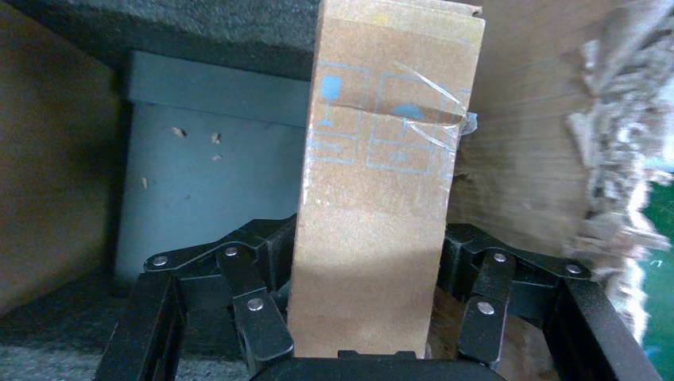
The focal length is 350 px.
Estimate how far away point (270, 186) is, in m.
0.336
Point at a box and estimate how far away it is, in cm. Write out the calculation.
Location: (399, 48)
Edges: (302, 171), (449, 187)
Size in pixels = √((449 - 302)² + (187 - 171)²) = 148 px
Physical size ≈ 5.1 cm
Depth = focal length × physical size / size in pixels = 350 × 5.1 / 148 = 12.1 cm
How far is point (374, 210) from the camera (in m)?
0.120
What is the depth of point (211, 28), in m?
0.241
